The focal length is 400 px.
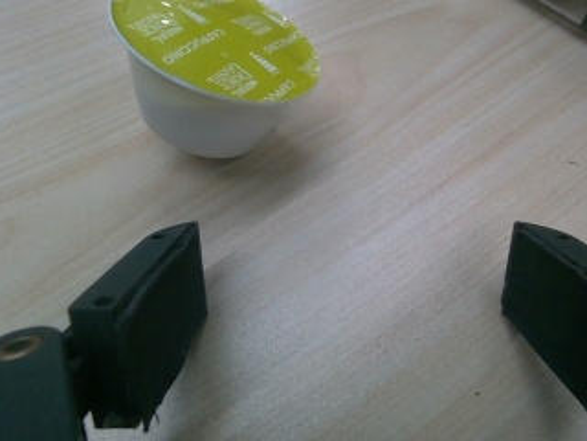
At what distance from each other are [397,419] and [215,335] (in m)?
0.048

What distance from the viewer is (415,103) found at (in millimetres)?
137

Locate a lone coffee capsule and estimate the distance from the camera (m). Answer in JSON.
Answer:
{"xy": [215, 74], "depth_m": 0.094}

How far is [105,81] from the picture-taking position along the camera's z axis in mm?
148

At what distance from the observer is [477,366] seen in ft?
0.312

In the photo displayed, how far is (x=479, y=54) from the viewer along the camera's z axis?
148mm

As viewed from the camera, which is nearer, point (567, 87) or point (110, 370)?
point (110, 370)

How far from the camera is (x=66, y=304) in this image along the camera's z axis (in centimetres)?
10.8

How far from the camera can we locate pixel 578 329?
65 mm

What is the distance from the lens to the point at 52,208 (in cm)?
12.3

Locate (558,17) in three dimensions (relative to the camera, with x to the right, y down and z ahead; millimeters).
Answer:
(109, -83, 156)

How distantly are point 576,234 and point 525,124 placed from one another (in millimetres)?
42

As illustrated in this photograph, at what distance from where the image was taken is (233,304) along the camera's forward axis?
106 millimetres

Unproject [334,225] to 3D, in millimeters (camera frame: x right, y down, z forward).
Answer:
(12, 1, 116)

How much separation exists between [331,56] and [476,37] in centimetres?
5.8

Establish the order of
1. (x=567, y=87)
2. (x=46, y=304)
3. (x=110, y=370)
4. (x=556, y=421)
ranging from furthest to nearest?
(x=567, y=87), (x=46, y=304), (x=556, y=421), (x=110, y=370)

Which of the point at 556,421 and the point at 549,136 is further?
the point at 549,136

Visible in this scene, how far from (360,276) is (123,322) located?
6.4 centimetres
